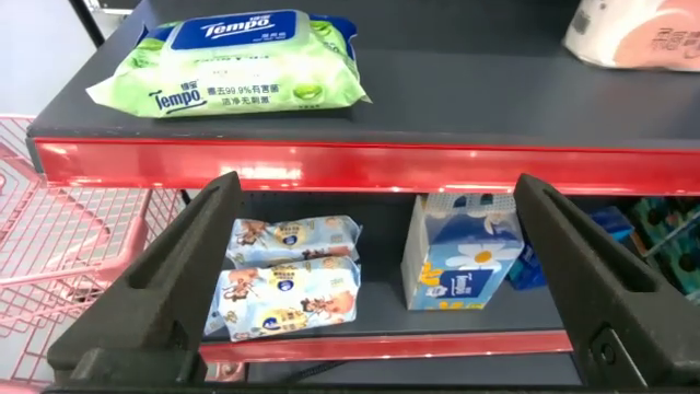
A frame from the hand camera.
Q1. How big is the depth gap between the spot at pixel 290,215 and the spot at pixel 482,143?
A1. 467 millimetres

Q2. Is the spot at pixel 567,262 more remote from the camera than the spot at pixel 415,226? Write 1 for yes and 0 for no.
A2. 0

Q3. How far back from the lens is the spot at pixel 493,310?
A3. 638 millimetres

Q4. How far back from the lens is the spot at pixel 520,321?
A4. 627 millimetres

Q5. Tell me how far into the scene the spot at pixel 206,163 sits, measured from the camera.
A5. 279 millimetres

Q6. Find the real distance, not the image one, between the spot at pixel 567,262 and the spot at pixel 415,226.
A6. 473 millimetres

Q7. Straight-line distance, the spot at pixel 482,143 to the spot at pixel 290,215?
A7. 529 millimetres

